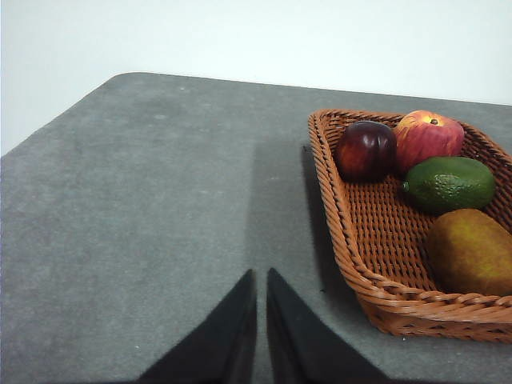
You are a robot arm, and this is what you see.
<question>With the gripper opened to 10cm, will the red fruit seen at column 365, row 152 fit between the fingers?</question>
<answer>yes</answer>
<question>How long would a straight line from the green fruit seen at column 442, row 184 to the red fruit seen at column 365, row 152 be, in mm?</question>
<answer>roughly 76mm</answer>
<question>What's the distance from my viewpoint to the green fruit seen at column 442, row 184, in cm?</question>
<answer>Around 32.6cm.</answer>
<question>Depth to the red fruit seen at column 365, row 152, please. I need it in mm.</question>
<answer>Maybe 363mm.</answer>
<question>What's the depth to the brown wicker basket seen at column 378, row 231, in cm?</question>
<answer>The camera is 32.4cm from the brown wicker basket seen at column 378, row 231.</answer>
